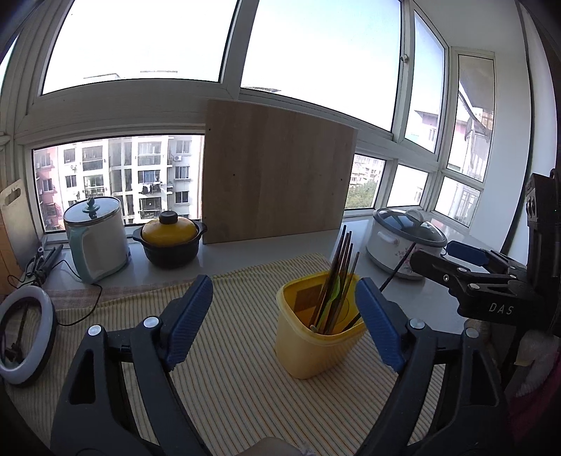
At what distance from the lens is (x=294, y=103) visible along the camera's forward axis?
2.169ft

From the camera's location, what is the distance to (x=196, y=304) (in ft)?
0.31

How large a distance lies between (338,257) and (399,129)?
97.9cm

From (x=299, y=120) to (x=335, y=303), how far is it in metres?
0.53

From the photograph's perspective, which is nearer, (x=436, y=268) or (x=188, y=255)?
(x=436, y=268)

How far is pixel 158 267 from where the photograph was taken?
0.47 metres

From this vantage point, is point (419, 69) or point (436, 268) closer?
point (436, 268)

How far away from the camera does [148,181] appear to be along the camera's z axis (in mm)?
558

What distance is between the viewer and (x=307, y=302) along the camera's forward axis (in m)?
0.34

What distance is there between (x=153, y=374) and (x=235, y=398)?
0.892ft

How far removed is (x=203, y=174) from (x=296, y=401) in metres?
0.54

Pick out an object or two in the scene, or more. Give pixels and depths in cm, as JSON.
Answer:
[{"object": "yellow-lidded pot", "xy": [170, 241], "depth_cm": 44.7}, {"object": "striped cloth", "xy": [228, 379], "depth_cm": 25.7}]

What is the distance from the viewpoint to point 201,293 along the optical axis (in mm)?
101

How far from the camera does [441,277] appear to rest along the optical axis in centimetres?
13.4

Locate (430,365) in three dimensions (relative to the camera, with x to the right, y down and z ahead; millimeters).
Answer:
(52, 50, 49)

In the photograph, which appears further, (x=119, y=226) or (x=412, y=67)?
(x=412, y=67)

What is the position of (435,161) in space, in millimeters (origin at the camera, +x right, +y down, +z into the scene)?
(1149, -445, 1268)

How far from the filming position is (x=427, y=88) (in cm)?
99.1
